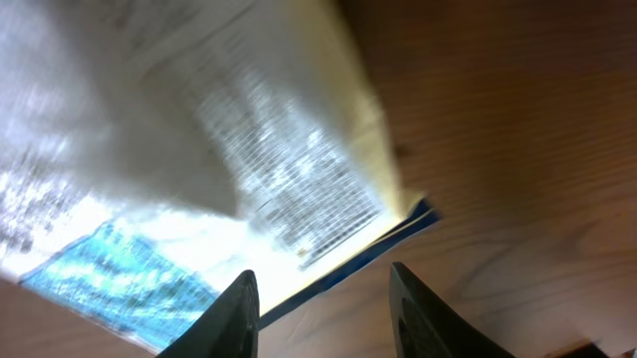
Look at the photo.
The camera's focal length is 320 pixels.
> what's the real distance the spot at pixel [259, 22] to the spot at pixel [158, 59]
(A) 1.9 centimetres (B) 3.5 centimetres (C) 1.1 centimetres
(B) 3.5 centimetres
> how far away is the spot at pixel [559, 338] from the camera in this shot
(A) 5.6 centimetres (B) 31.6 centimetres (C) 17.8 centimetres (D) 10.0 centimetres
(B) 31.6 centimetres
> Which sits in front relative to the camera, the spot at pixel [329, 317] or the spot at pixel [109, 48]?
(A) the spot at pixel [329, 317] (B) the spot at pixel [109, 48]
(B) the spot at pixel [109, 48]
